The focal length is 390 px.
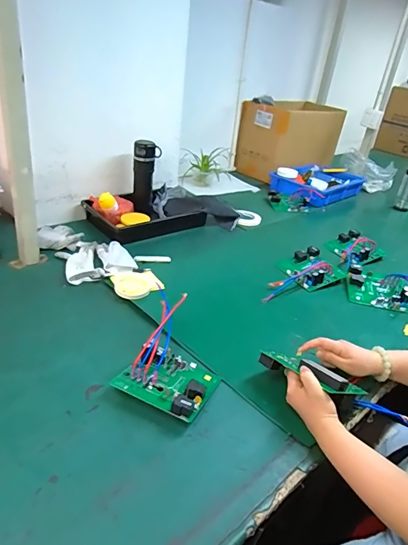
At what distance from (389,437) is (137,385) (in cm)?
59.5

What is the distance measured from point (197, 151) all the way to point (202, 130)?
0.095 m

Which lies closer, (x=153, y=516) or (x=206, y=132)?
(x=153, y=516)

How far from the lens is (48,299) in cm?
88.9

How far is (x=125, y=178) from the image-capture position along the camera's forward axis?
4.498 ft

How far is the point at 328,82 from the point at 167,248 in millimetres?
1661

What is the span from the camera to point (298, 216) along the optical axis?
1520 mm

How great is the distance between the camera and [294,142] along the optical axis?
192.4 centimetres

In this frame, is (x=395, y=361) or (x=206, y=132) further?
(x=206, y=132)

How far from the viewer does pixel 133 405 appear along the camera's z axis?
657mm

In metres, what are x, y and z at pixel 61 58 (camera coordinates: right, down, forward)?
(-0.374, -0.558, 1.009)

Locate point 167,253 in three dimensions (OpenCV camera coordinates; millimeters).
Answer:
(-106, -55, 1125)

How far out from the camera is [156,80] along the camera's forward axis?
4.241ft

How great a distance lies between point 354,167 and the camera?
2.164 metres

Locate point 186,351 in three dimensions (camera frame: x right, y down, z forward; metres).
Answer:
(-0.036, 0.156, 0.766)

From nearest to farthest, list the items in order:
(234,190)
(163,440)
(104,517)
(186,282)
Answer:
1. (104,517)
2. (163,440)
3. (186,282)
4. (234,190)

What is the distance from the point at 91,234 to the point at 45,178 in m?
0.216

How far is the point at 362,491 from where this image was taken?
53.1cm

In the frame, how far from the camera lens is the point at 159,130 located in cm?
139.6

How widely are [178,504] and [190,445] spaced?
0.093 metres

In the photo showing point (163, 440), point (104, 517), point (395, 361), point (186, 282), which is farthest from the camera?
point (186, 282)

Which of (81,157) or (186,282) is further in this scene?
(81,157)

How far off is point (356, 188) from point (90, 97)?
1299 millimetres
